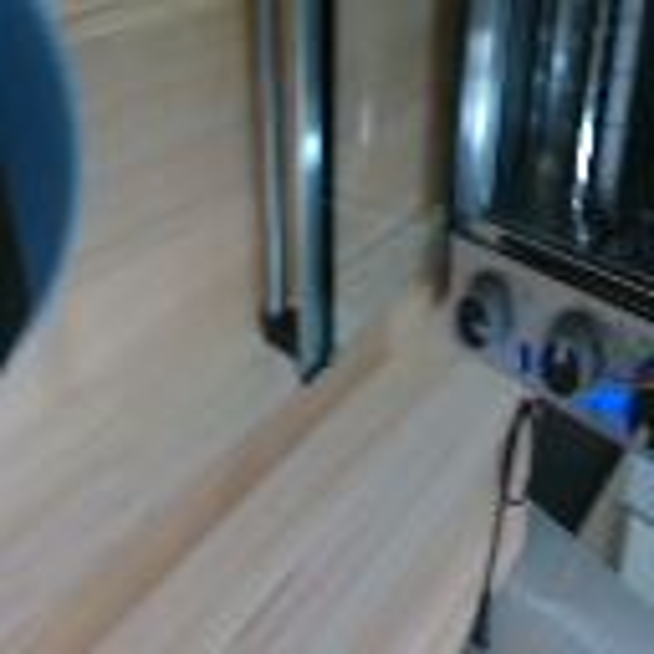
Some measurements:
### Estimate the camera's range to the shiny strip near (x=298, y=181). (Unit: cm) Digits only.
33.9

